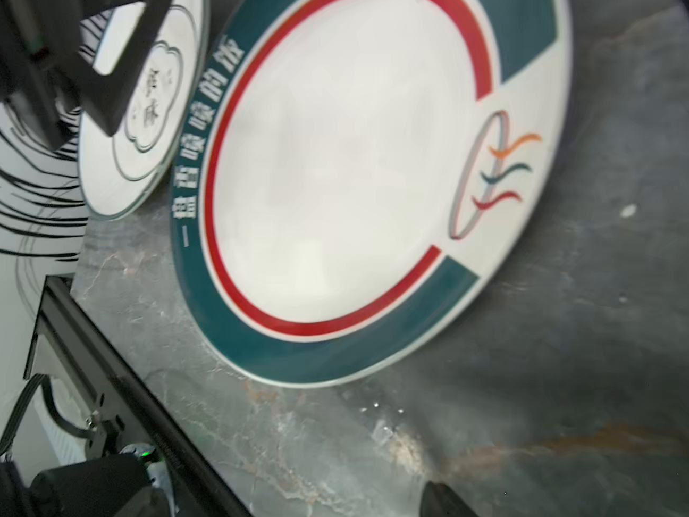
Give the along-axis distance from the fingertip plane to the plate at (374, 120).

Approx. 11.1 centimetres.

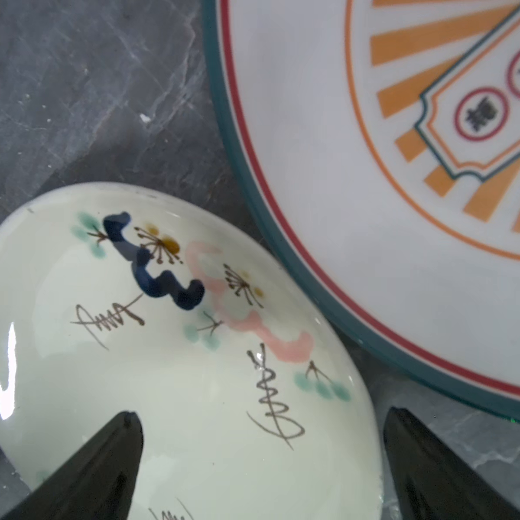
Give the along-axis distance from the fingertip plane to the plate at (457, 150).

Approx. 3.0 centimetres.

